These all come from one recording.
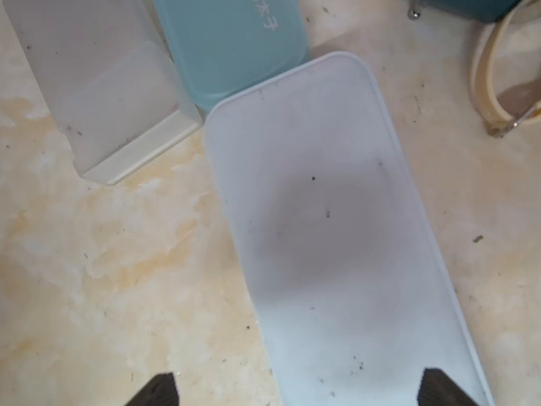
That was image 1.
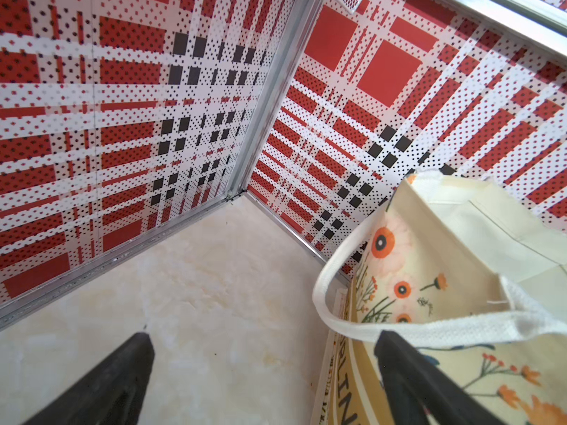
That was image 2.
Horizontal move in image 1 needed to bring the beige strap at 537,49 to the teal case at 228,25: left.
